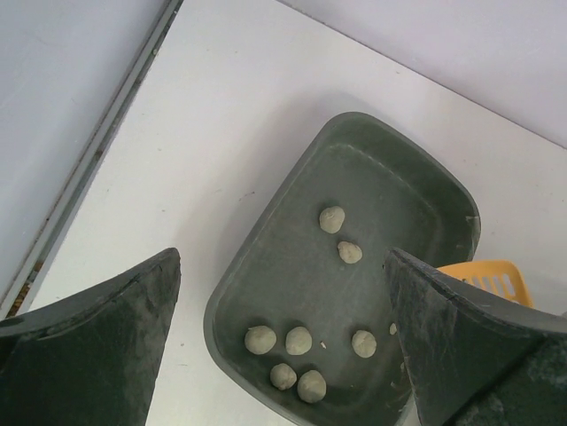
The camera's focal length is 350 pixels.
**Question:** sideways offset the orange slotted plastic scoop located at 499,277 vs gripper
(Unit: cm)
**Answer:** right by 18.7 cm

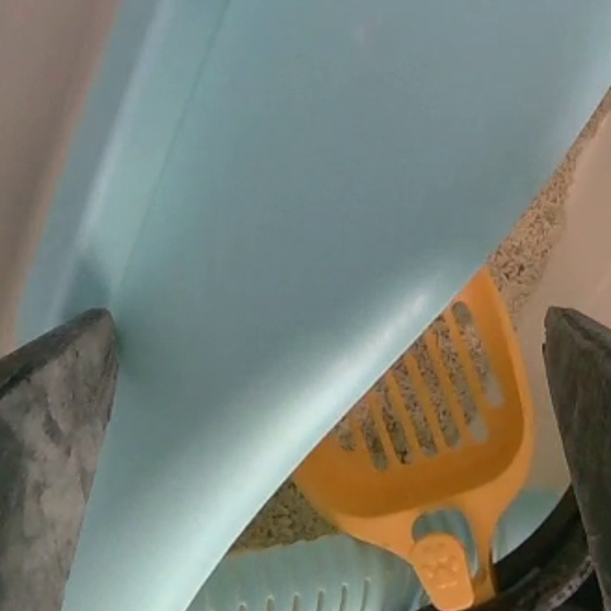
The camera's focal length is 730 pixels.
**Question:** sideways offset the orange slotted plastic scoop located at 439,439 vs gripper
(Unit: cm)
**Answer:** right by 3.9 cm

